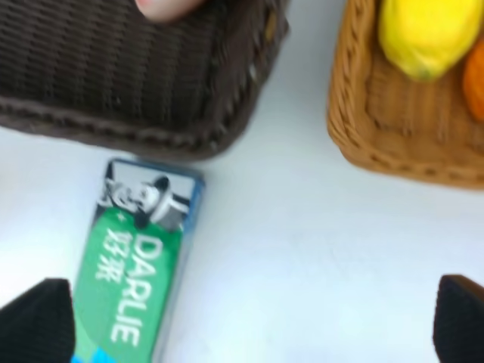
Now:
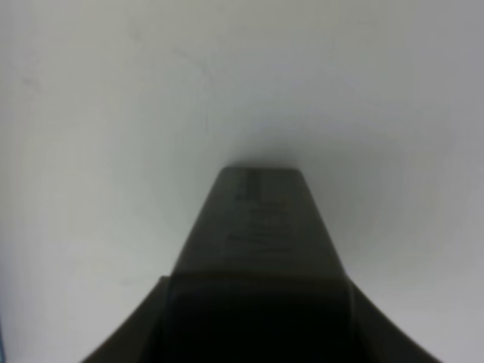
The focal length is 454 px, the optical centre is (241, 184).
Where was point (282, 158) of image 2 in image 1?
out of view
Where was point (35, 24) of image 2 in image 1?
[223, 321]
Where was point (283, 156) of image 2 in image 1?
out of view
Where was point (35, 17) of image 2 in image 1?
[225, 317]
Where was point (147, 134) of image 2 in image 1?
out of view
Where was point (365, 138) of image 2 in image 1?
out of view
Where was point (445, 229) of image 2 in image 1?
out of view
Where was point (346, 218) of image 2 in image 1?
out of view
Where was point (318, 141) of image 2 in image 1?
out of view
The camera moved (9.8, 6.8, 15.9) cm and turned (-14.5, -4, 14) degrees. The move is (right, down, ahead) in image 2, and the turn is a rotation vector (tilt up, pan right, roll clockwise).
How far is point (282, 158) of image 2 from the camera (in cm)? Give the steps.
Same point in image 1: out of view, so can't triangulate
Depth by eye ≈ 17.4 cm
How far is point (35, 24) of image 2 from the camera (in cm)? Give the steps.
Same point in image 1: (223, 321)
Lens distortion: small
With the camera's turn undone = (223, 321) rotated by (14.5, 4, -14) degrees = (273, 200)
Shift in x = 273 - 35 = 238 px
Pixels from centre = 273 - 241 = 32 px
Depth = (focal length * move right - pixels from centre * move ahead) / shift = (454 * 9.8 - 32 * 15.9) / 238 = (4449.2 - 508.8) / 238 = 3940.4 / 238 = 16.6 cm
